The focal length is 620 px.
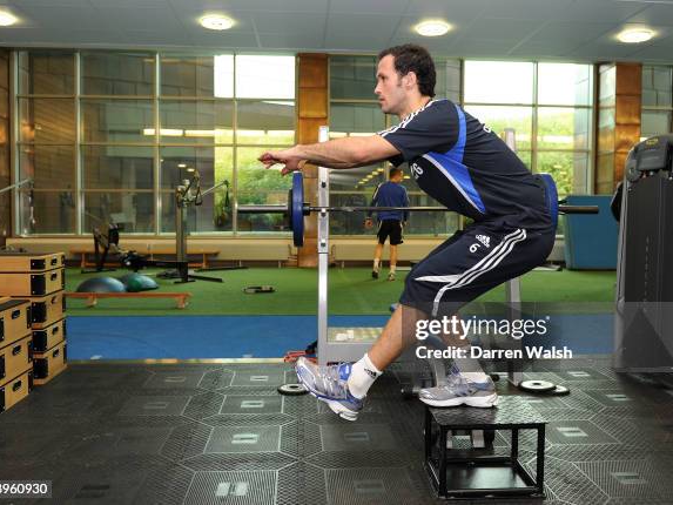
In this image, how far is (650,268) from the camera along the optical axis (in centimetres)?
340

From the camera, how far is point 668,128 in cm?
1149

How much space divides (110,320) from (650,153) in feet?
14.2

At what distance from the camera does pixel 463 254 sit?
2.05 m

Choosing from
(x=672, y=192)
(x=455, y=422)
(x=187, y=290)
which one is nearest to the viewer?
(x=455, y=422)

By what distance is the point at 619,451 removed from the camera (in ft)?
7.75

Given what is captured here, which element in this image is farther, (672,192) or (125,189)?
(125,189)

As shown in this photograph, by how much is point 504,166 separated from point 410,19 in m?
6.65

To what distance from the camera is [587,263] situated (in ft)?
32.6

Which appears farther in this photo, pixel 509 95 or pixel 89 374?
pixel 509 95

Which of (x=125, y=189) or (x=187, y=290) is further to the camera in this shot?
(x=125, y=189)

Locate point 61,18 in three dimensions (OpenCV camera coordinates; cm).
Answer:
(-362, -309, 813)

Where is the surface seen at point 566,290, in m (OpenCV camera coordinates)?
(2.79, 0.46, 7.47)

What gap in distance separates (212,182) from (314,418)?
934 cm

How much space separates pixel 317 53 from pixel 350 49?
771 mm

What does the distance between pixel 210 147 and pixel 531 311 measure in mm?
7600

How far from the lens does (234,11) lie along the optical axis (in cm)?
778

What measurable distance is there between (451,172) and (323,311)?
1.40 meters

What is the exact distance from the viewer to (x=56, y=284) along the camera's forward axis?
346cm

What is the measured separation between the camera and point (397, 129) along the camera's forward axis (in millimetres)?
1969

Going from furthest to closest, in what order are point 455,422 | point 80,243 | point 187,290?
point 80,243
point 187,290
point 455,422

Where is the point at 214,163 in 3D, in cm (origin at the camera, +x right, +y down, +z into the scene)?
(-229, -166, 1156)

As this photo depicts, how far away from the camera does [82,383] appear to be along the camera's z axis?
325 cm
